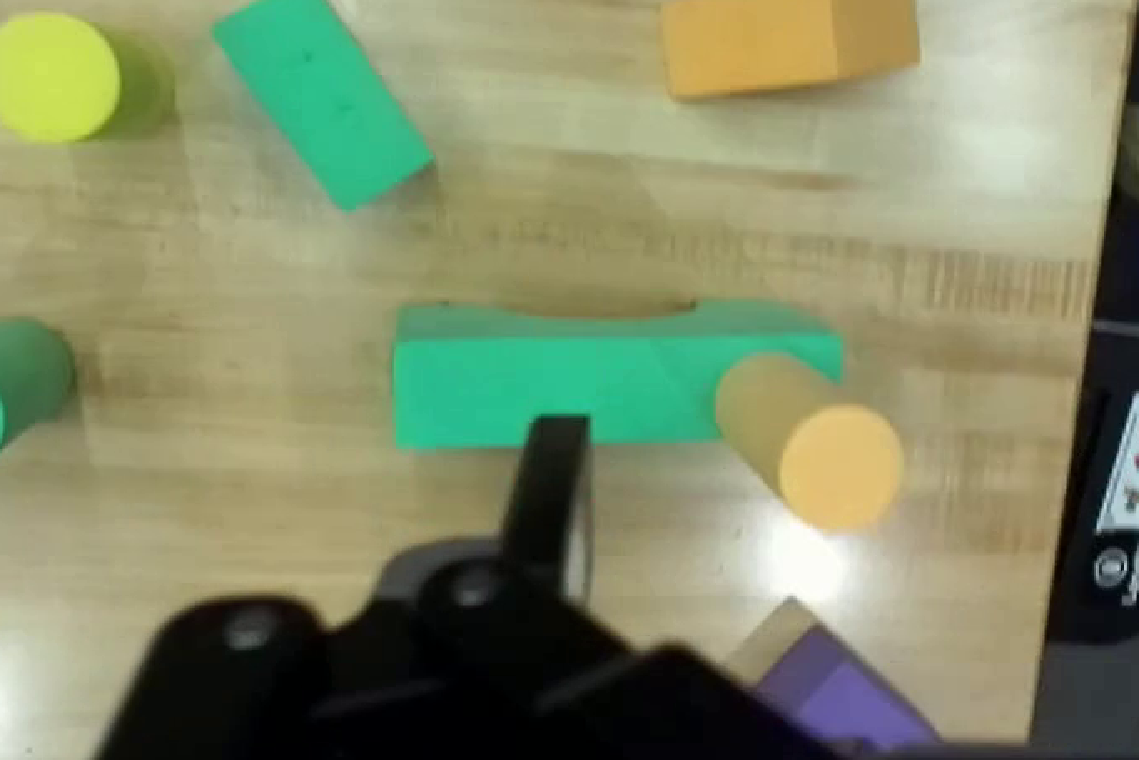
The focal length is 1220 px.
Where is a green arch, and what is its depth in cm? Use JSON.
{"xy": [560, 386], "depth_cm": 40.2}
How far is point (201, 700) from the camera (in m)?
0.096
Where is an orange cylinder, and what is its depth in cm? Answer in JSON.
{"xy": [840, 466], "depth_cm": 34.7}
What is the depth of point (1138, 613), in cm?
111.8
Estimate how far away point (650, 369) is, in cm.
40.7
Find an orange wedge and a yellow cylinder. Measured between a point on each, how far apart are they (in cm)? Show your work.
Orange wedge: pixel (789, 34), depth ≈ 43.5 cm
Yellow cylinder: pixel (50, 77), depth ≈ 35.7 cm
Gap across the image ≈ 22.3 cm
Depth gap = 43.5 - 35.7 = 7.8 cm
Total distance = √(gap across the image² + depth gap²) = √(22.3² + 7.8²) = 23.6 cm
